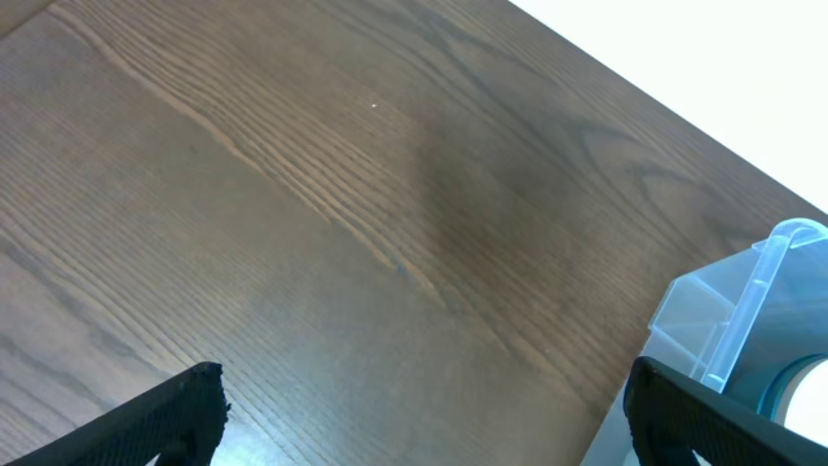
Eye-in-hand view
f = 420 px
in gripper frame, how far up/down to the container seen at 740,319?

Down: 10.6 cm.

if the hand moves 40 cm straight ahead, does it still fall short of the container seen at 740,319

No.

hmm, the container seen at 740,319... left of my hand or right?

Right.

